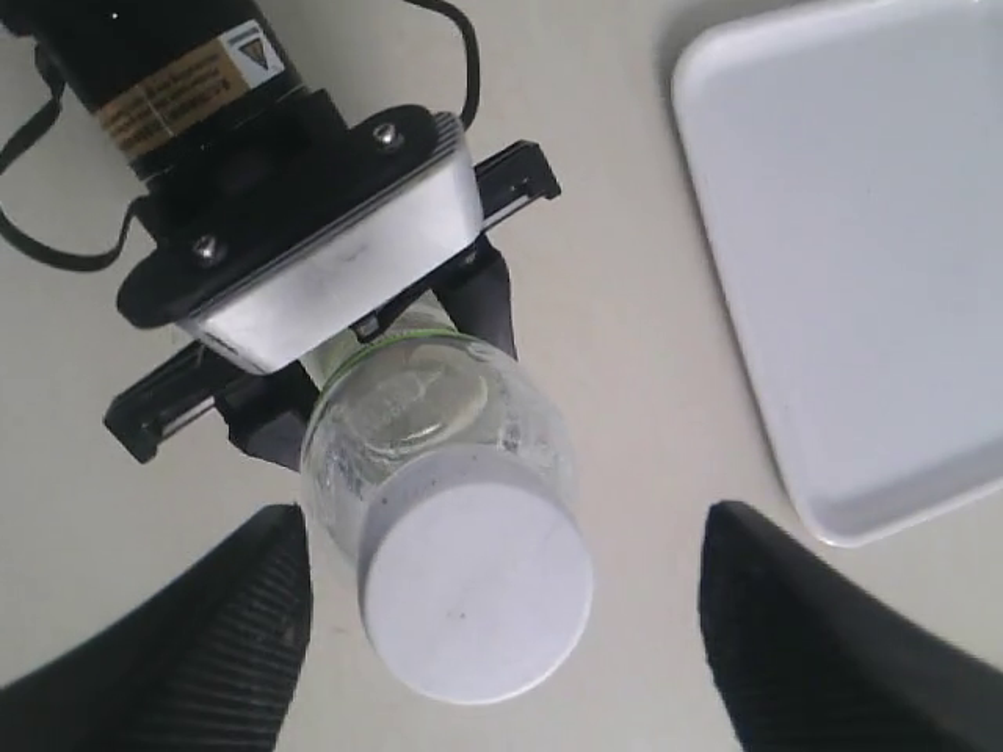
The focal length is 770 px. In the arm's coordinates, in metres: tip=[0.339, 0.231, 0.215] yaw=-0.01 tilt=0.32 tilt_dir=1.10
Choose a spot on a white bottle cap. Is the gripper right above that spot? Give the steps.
White bottle cap: pixel (475, 596)
Spot straight below the gripper: (504, 550)
Offset right in the image ≈ -0.005 m
Offset up in the image ≈ -0.007 m
Image right, in the arm's axes = (cos(yaw), sin(yaw)) = (cos(-0.01), sin(-0.01)) = (1.000, -0.010)
Image up, in the arm's axes = (-sin(yaw), cos(yaw)) = (0.010, 1.000)
Move = offset right × image right + offset up × image up = -0.005 × (1.000, -0.010) + (-0.007) × (0.010, 1.000) = (-0.005, -0.007) m
Goal = tip + move = (0.339, 0.231) + (-0.005, -0.007) = (0.334, 0.224) m
Distance to move = √((-0.005)² + (-0.007)²) = 0.009 m
Lined up (within 0.02 m)? 0.009 < 0.02, so yes
